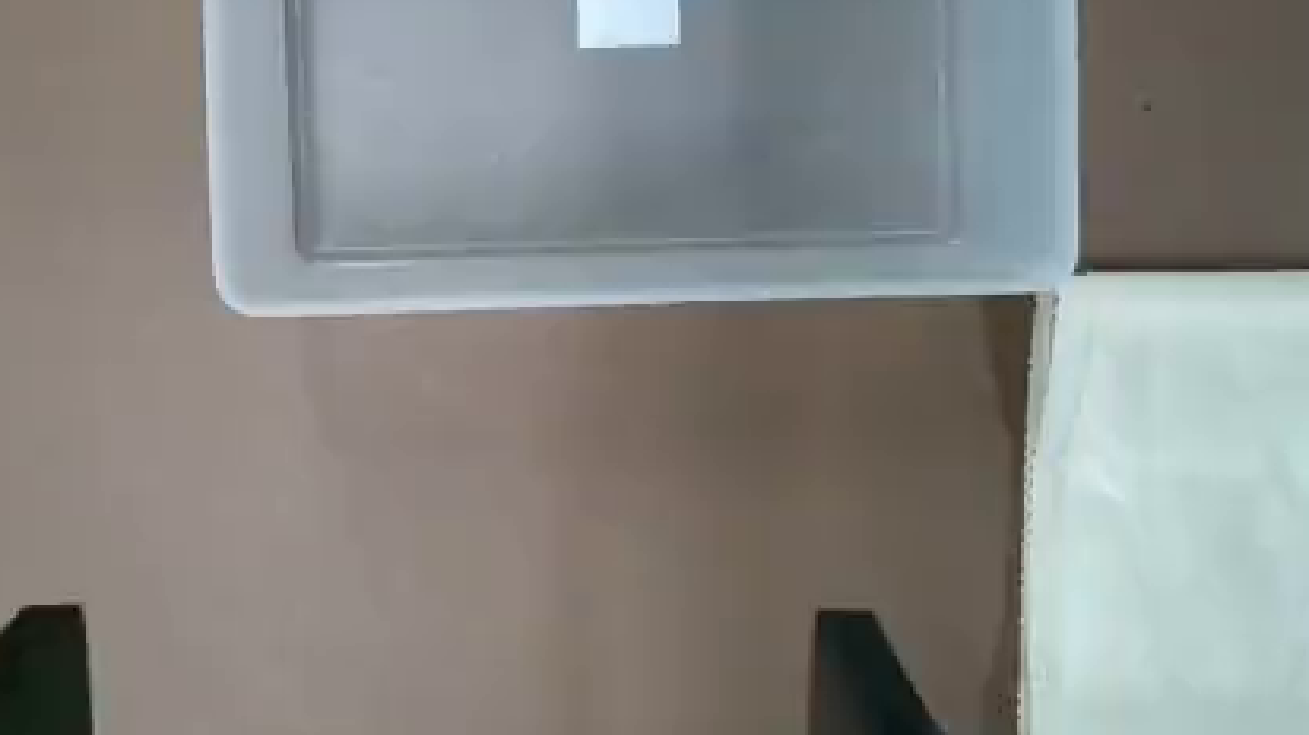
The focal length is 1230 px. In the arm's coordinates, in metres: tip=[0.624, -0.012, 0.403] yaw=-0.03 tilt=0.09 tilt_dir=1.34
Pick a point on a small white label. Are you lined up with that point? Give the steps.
Small white label: pixel (625, 4)
Spot straight below the gripper: (502, 311)
Error right in the picture ≈ 0.056 m
Error up in the picture ≈ 0.139 m
Picture right, in the arm's axes = (cos(yaw), sin(yaw)) = (cos(-0.03), sin(-0.03)) = (1.000, -0.030)
Picture up, in the arm's axes = (-sin(yaw), cos(yaw)) = (0.030, 1.000)
Move = error right * picture right + error up * picture up = 0.056 * (1.000, -0.030) + 0.139 * (0.030, 1.000) = (0.060, 0.137) m
New position = tip + move = (0.624, -0.012) + (0.060, 0.137) = (0.684, 0.125) m
Length of the move = sqrt(0.060^2 + 0.137^2) = 0.150 m
Lined up (within 0.02 m)? 0.150 >= 0.02, so no
